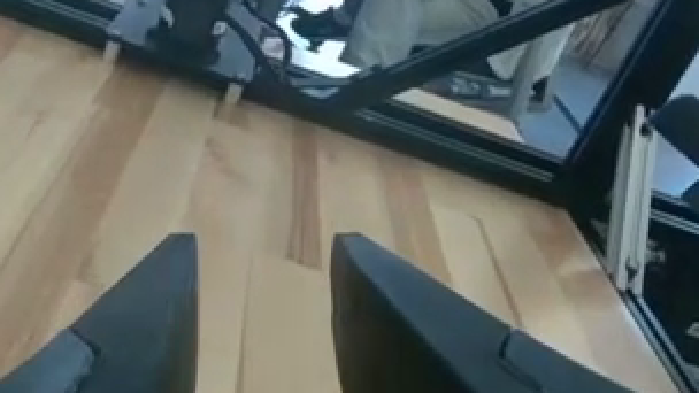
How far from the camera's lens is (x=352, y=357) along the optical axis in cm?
9.7

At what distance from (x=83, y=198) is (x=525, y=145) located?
0.439 metres

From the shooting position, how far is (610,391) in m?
0.070

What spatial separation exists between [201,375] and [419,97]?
49.2 cm

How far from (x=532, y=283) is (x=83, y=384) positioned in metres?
0.515

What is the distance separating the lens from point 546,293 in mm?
548

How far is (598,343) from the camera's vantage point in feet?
1.701

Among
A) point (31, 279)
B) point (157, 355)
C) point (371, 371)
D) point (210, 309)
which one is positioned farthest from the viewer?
point (210, 309)

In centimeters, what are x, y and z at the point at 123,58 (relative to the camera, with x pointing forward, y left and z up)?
(59.8, 19.0, 11.5)

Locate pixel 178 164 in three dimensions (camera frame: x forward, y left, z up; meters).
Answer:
(0.493, 0.116, 0.021)

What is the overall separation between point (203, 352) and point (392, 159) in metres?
0.323

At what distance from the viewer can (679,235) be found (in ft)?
2.307

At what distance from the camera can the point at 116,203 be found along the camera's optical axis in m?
0.423

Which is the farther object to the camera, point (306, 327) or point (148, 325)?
point (306, 327)

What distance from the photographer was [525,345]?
7.7 centimetres

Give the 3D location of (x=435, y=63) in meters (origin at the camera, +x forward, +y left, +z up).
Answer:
(0.633, -0.069, 0.111)

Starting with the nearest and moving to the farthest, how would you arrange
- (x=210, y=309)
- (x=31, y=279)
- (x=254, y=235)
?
(x=31, y=279), (x=210, y=309), (x=254, y=235)

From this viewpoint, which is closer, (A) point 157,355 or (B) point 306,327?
(A) point 157,355

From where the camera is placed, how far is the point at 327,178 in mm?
562

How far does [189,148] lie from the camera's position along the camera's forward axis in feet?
1.699

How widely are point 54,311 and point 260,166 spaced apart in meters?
0.231

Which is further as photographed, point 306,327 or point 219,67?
point 219,67

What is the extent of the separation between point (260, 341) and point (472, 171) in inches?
13.59
